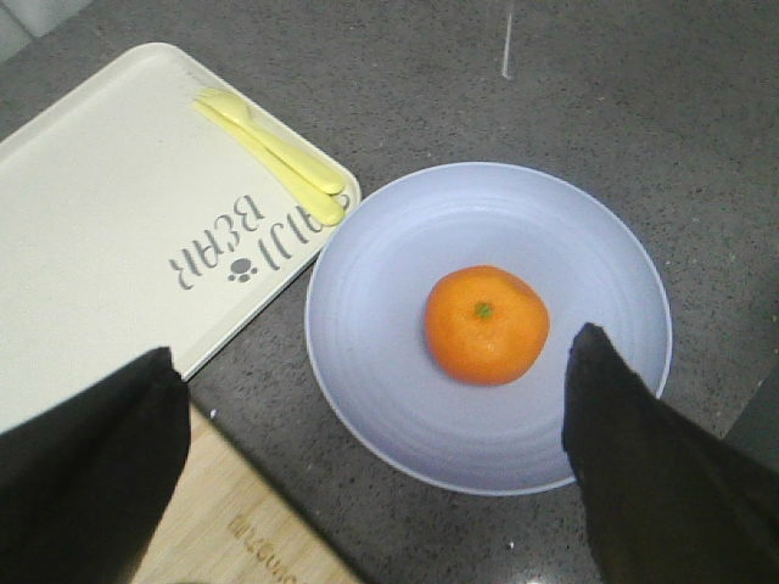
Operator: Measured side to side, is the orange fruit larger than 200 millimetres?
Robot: nope
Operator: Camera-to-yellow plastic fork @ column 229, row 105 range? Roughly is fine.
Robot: 480 millimetres
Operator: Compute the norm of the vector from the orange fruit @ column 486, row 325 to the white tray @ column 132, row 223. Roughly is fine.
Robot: 282 millimetres
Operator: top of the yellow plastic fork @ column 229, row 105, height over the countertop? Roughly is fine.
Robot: 17 millimetres
